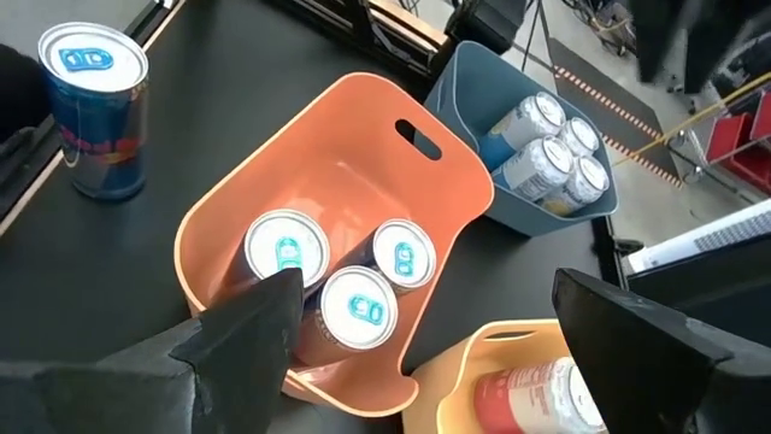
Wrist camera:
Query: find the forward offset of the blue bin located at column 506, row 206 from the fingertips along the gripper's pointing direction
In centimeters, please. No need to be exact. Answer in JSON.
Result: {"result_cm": 38}
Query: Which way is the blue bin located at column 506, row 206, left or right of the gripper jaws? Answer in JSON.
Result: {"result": "right"}
